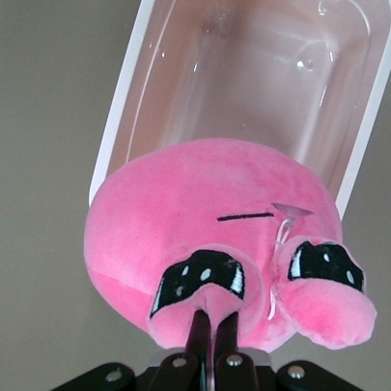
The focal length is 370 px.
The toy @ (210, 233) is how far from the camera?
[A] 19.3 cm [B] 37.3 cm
A
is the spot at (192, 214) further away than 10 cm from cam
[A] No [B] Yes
B
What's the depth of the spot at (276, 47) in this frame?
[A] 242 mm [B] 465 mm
B
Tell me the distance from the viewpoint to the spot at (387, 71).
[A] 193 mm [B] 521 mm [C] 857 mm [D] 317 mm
D
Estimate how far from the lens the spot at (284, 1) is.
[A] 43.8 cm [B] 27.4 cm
A
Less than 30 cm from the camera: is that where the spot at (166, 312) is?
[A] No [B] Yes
B
